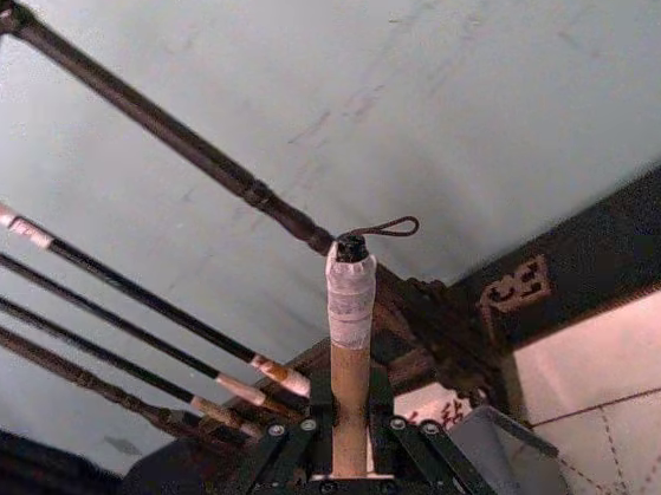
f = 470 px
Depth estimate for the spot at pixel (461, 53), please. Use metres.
The spot at pixel (461, 53) sits about 0.275 metres away.
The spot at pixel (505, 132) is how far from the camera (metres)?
The depth is 0.306 metres.
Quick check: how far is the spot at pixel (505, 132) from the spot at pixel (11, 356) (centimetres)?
Around 69.6 centimetres.
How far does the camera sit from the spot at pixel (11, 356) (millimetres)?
It's 647 millimetres away.
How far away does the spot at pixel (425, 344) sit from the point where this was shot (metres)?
0.254 metres from the camera.
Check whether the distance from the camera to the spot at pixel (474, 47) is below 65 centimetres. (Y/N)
Y
